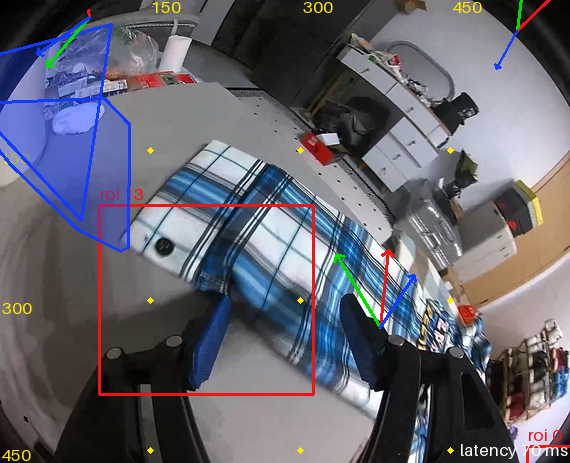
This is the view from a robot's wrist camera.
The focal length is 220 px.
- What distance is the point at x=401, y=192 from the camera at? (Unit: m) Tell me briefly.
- Approximately 1.48 meters.
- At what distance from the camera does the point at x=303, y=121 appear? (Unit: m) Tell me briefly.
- 1.49 meters, roughly.
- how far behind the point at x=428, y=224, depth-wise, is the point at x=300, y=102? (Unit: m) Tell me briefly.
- 0.28 meters behind.
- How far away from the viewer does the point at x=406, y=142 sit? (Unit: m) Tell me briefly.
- I'd estimate 1.16 meters.
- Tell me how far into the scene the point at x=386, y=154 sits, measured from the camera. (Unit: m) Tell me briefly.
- Close to 1.28 meters.
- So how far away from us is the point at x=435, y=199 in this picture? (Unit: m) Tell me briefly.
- Depth: 1.23 meters.
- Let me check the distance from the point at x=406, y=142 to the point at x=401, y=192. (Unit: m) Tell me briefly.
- Straight line: 0.42 meters.
